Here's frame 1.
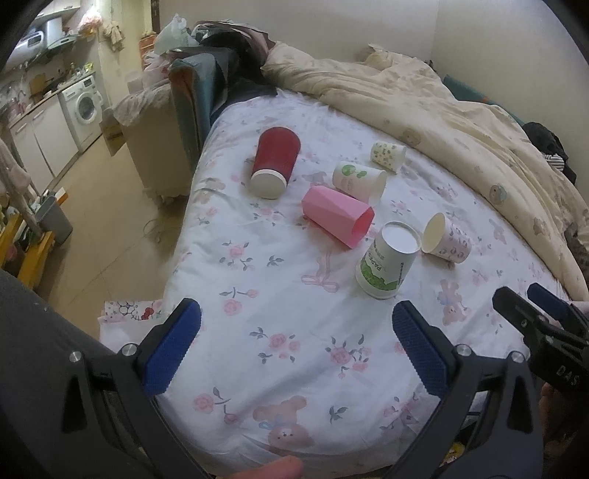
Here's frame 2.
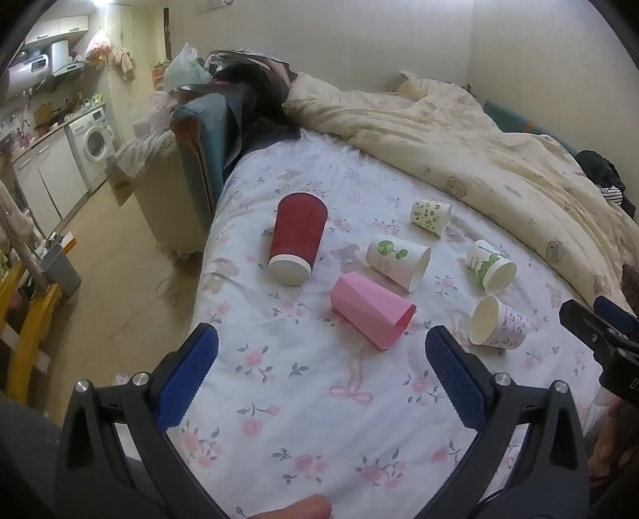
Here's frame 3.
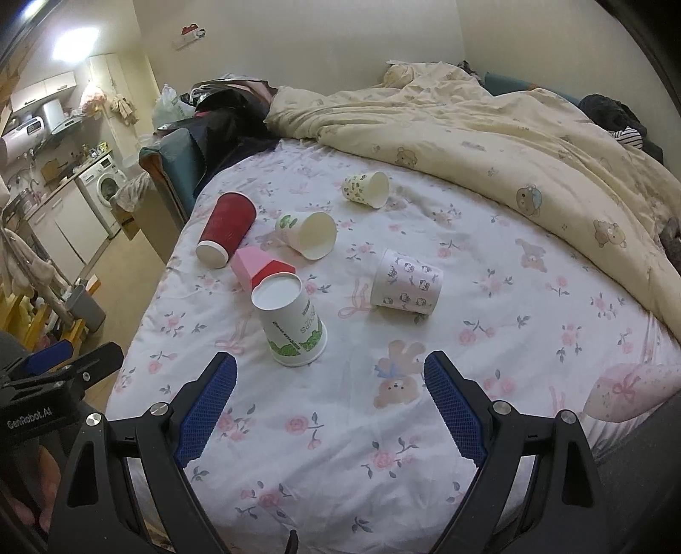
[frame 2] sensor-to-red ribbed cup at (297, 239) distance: 338 mm.
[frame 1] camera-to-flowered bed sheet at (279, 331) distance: 231 mm.
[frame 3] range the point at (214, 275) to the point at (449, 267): 364 mm.
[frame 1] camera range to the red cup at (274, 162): 356 mm.
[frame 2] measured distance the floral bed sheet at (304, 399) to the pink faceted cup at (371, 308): 124 mm.
